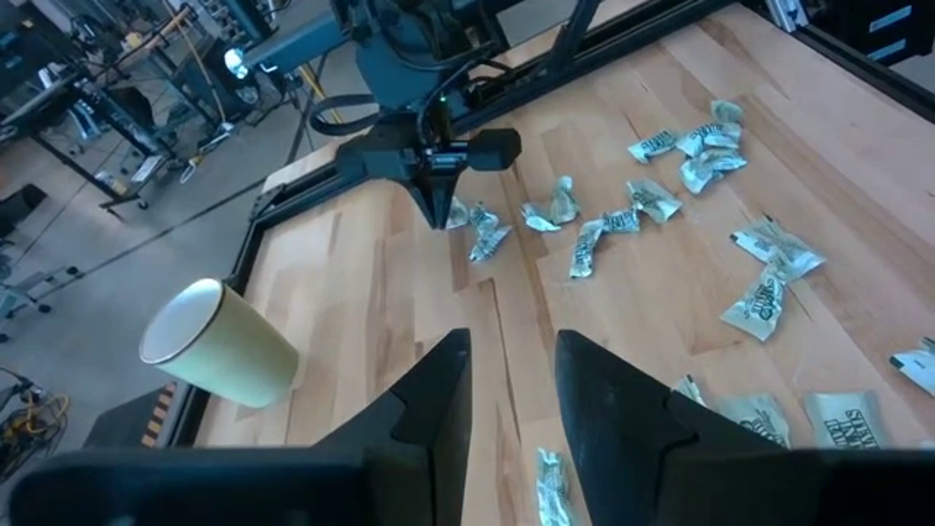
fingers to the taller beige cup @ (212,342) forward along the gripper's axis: 273 millimetres.
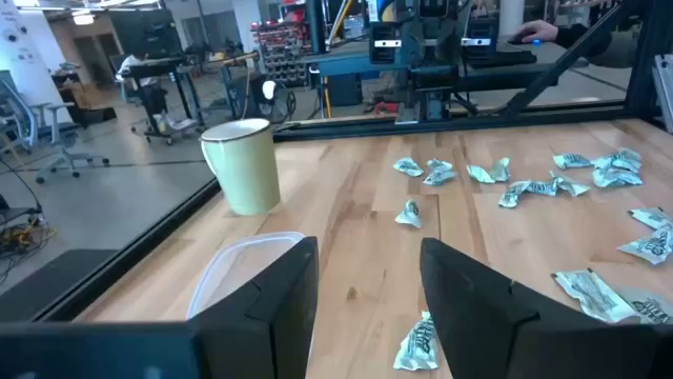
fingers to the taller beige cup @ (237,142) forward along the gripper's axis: 265 millimetres.
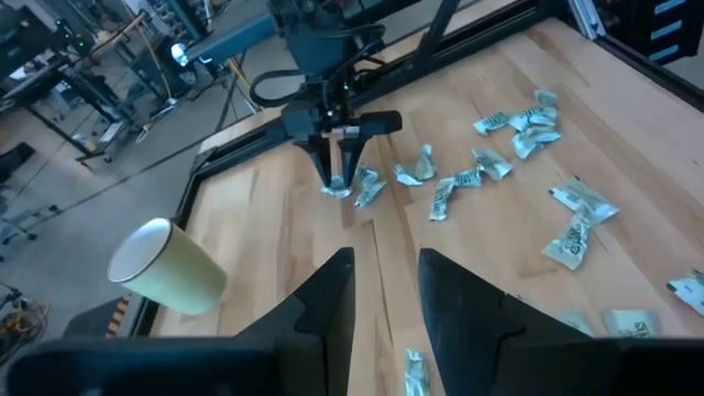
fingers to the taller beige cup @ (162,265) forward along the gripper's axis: 272 millimetres.
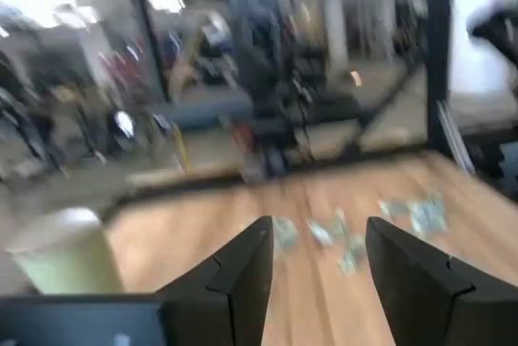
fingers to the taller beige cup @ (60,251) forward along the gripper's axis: 203 millimetres.
